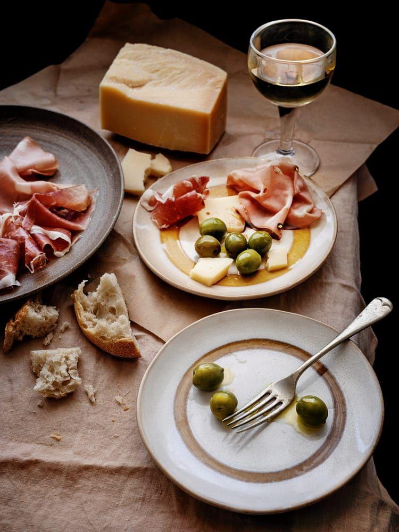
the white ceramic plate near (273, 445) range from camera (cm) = 70
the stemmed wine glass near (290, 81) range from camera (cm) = 87
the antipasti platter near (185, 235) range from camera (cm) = 87
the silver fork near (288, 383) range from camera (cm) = 72
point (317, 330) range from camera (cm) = 76
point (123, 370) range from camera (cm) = 78
